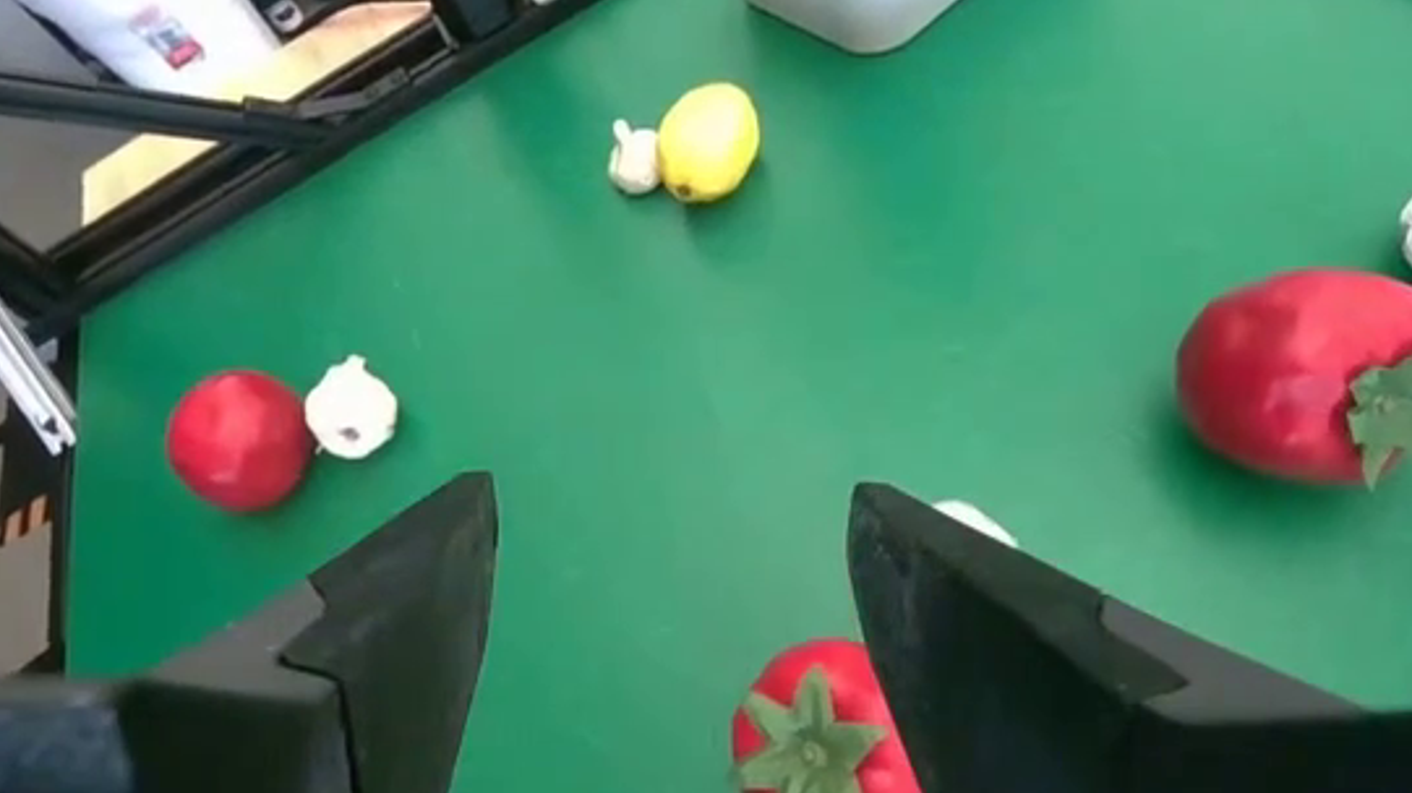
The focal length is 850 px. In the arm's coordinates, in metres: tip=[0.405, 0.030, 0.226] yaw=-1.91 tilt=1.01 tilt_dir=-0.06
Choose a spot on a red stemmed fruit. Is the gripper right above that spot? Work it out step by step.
Red stemmed fruit: pixel (831, 739)
Where the gripper would land: (909, 766)
Offset right in the picture ≈ -0.014 m
Offset up in the picture ≈ -0.001 m
Picture right, in the arm's axes = (cos(yaw), sin(yaw)) = (cos(-1.91), sin(-1.91)) = (-0.333, -0.943)
Picture up, in the arm's axes = (-sin(yaw), cos(yaw)) = (0.943, -0.333)
Move = offset right × picture right + offset up × picture up = -0.014 × (-0.333, -0.943) + (-0.001) × (0.943, -0.333) = (0.004, 0.014) m
Target = tip + move = (0.405, 0.030) + (0.004, 0.014) = (0.409, 0.044) m
Distance to move = √(0.004² + 0.014²) = 0.015 m
Lined up (within 0.02 m)? 0.015 < 0.02, so yes
